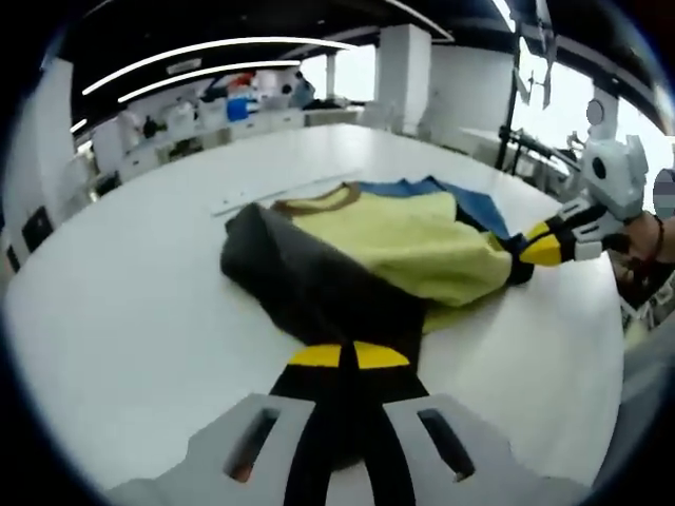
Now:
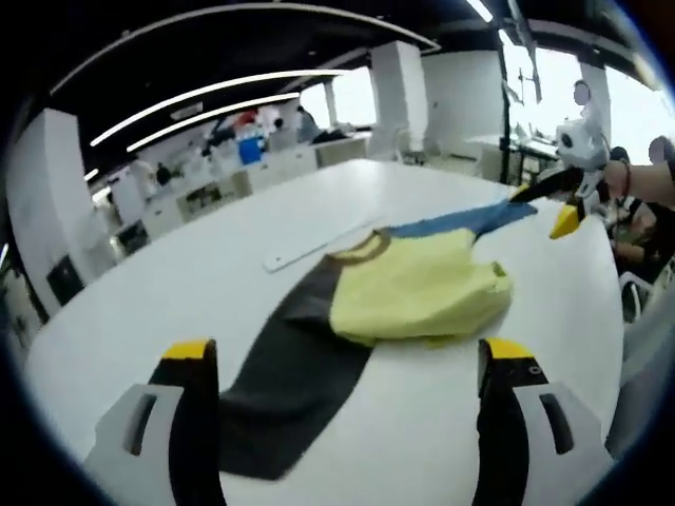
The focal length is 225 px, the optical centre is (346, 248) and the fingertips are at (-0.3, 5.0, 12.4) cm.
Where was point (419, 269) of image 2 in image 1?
[389, 227]
